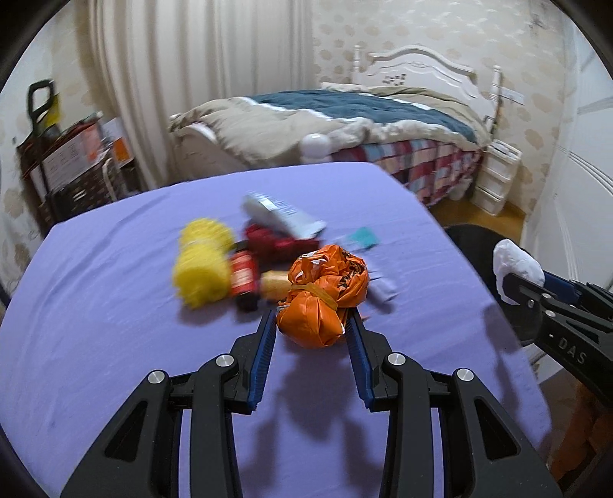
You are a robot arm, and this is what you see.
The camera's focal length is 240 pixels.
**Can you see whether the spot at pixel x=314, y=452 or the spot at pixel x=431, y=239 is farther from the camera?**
Looks like the spot at pixel x=431, y=239.

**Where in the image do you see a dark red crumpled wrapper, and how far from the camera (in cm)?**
x=276, y=239, 21 cm

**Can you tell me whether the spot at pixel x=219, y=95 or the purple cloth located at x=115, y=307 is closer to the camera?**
Closer: the purple cloth located at x=115, y=307

